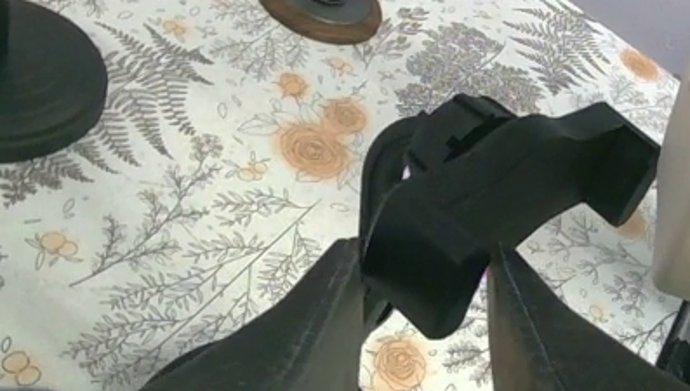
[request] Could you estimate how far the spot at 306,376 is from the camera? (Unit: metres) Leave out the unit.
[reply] 0.086
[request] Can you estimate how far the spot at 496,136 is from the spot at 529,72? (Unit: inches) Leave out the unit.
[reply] 17.7
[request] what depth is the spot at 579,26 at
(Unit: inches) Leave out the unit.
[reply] 26.1
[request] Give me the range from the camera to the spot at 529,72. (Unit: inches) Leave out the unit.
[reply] 23.0
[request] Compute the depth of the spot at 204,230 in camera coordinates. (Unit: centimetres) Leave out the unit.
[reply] 38.8
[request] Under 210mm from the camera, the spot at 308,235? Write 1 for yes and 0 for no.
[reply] 0
